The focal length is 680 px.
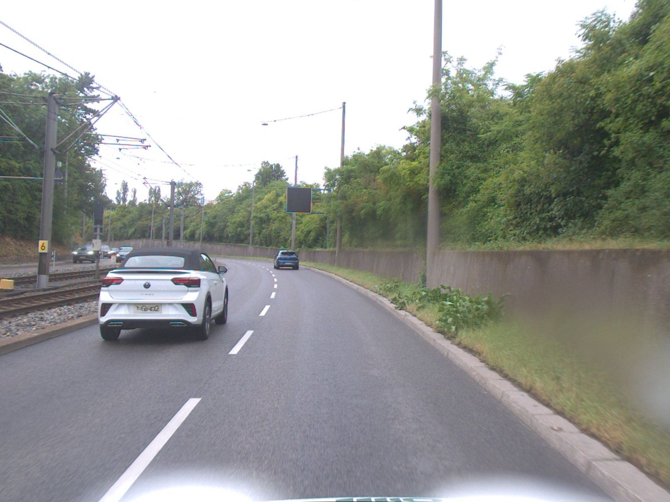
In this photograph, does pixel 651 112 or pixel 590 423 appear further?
pixel 651 112

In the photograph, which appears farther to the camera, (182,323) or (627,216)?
(182,323)

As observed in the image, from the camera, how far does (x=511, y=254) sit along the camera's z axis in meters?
12.6

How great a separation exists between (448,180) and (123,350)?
12.6 metres

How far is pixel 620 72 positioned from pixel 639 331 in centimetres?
493

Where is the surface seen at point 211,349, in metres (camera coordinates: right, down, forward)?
(-1.91, 1.44, 10.48)

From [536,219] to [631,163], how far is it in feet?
11.9

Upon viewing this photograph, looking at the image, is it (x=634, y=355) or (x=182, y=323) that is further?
(x=182, y=323)

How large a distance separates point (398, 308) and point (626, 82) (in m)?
8.30

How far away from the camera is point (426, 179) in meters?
22.9

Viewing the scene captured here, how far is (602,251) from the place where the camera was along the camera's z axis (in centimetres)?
859

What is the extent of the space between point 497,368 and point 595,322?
1.39 meters

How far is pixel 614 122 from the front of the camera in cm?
993

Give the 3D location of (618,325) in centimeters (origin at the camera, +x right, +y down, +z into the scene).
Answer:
(336, 84, 792)

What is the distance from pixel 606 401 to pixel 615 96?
223 inches

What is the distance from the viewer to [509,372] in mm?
7895

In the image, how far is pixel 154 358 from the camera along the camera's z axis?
9968mm

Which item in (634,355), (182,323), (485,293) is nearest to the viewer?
(634,355)

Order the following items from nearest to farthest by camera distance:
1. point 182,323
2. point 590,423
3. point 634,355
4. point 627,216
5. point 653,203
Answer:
point 590,423, point 634,355, point 653,203, point 627,216, point 182,323

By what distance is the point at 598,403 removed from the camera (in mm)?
5799

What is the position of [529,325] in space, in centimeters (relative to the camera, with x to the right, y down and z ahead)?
(314, 115, 1082)

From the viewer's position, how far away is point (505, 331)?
33.1 ft

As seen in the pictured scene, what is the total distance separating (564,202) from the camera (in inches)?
496
